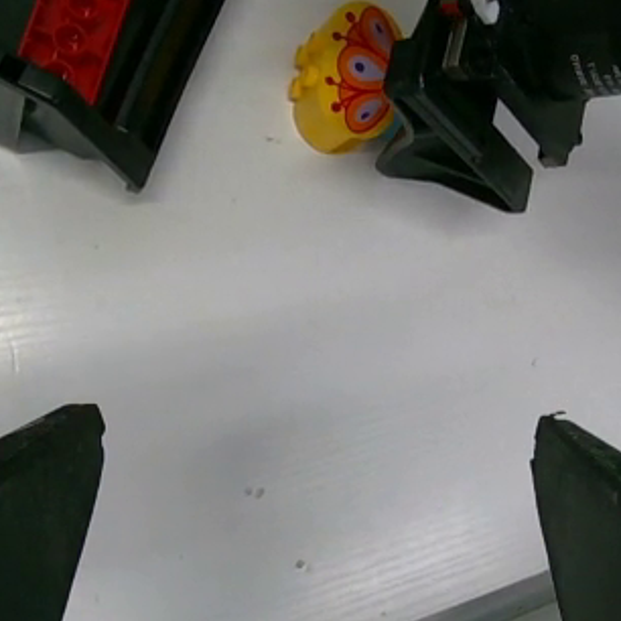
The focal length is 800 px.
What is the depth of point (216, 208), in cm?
35.6
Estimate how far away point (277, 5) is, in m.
0.371
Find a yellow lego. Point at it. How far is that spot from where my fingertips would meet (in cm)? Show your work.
Where the fingertips would meet: at (312, 429), depth: about 14.9 cm
Yellow lego: at (337, 88), depth: about 35.0 cm
Forward = object depth - fingertip depth = 35.0 - 14.9 = 20.1 cm
Right of the fingertips: about 0.3 cm
Down from the fingertips: about -12.7 cm
Total distance = sqrt(forward^2 + right^2 + down^2) = sqrt(20.1^2 + 0.3^2 + (-12.7)^2) = 23.8 cm
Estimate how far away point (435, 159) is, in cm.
33.4
